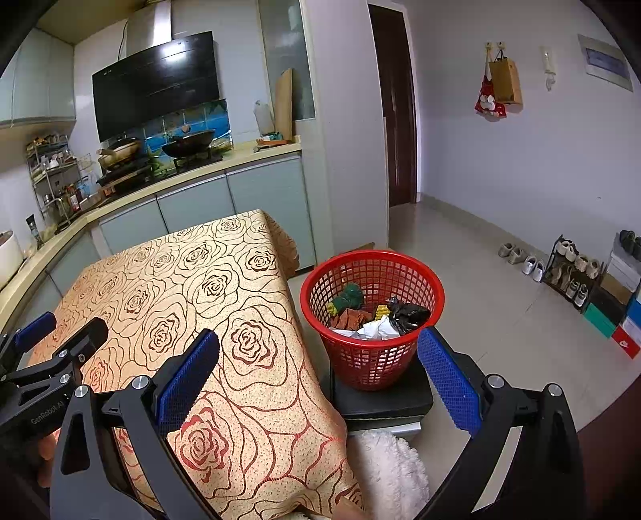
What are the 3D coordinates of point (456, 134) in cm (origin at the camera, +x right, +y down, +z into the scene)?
(115.0, -107.4, 162.8)

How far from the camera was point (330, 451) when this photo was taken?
0.16m

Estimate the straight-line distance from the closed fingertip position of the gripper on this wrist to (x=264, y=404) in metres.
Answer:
0.14

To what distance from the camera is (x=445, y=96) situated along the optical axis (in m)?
1.51

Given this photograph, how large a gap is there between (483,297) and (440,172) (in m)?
1.34

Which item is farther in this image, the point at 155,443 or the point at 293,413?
the point at 293,413

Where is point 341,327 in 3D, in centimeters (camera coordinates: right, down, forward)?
(3.5, 10.2, 37.8)

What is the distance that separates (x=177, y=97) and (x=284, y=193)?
3.140ft

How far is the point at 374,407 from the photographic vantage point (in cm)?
36.2

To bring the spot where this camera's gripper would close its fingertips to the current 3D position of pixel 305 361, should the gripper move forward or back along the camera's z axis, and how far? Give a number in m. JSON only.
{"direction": "forward", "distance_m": 0.120}

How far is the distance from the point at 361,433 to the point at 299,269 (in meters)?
1.24

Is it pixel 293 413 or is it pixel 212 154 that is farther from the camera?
pixel 212 154

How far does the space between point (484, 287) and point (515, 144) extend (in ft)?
3.46

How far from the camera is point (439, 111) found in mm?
1653

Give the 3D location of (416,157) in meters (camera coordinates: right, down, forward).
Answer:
(0.960, -1.028, 2.125)

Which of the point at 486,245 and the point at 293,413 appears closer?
the point at 293,413

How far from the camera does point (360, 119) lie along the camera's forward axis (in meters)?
0.90

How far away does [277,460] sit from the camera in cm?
15.8

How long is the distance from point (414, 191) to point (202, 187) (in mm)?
2000

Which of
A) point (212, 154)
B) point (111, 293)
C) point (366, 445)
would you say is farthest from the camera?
point (212, 154)

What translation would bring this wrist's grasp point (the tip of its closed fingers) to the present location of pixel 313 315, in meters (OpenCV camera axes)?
(-0.008, 0.031, 0.181)

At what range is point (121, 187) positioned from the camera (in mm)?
973

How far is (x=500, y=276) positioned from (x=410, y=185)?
133.8 cm

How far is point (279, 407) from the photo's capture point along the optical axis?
0.674ft

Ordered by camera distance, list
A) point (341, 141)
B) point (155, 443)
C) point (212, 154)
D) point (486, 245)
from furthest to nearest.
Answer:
point (486, 245) → point (212, 154) → point (341, 141) → point (155, 443)

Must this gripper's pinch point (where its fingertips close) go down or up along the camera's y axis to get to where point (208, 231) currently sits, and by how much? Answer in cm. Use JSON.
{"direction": "up", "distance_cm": 11.7}

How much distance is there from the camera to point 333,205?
1058mm
